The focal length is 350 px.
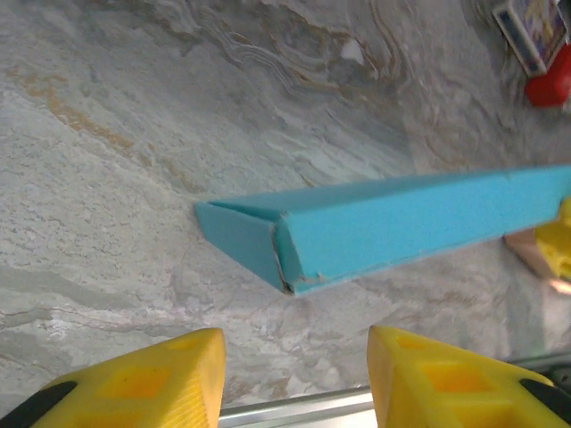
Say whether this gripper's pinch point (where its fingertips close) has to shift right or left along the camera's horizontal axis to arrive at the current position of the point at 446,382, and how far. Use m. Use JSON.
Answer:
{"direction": "right", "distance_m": 0.031}

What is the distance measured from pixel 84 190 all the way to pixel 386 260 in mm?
182

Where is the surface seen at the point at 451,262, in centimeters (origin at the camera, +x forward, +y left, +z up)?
(36.1, -16.7, -5.0)

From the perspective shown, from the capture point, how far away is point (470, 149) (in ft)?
1.16

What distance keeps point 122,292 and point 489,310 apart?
1.263 feet

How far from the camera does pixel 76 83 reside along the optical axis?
203mm

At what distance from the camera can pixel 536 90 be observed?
0.37m

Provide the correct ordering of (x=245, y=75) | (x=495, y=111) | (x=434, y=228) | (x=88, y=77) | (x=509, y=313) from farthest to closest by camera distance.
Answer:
(x=509, y=313), (x=495, y=111), (x=245, y=75), (x=88, y=77), (x=434, y=228)

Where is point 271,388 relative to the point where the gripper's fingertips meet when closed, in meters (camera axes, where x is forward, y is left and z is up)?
(0.193, 0.016, -0.108)

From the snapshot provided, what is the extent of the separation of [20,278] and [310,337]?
0.21 m

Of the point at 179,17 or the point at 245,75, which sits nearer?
the point at 179,17

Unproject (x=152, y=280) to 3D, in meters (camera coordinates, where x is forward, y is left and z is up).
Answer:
(0.235, 0.093, -0.044)

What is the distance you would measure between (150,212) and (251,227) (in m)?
0.12

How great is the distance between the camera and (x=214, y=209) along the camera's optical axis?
0.19 metres

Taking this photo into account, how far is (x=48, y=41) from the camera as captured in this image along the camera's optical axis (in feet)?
0.64

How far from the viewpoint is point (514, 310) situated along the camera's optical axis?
16.57 inches

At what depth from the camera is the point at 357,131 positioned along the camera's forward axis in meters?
0.29

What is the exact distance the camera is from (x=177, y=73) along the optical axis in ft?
0.74

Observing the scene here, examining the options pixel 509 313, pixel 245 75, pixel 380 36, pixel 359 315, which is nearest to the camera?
pixel 245 75

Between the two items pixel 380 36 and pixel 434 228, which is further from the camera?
pixel 380 36

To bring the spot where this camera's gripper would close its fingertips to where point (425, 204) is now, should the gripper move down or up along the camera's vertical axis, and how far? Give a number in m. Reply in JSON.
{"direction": "up", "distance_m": 0.039}

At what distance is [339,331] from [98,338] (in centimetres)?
18.9

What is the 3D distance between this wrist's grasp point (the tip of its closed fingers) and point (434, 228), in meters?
0.09

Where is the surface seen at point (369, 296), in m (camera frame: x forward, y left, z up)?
(0.319, -0.073, -0.075)

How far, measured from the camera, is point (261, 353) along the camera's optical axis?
10.94 inches

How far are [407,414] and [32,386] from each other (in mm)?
242

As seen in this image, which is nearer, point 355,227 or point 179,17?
point 355,227
